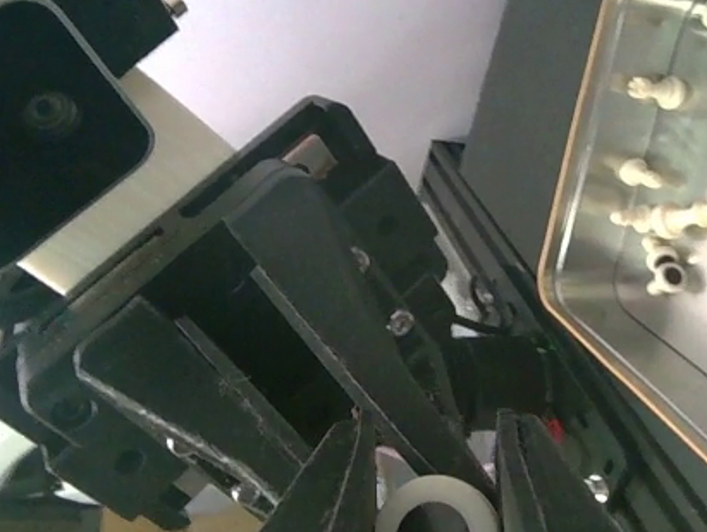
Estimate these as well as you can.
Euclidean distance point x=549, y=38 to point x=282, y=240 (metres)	0.413
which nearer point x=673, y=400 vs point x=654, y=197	point x=673, y=400
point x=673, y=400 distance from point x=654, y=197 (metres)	0.117
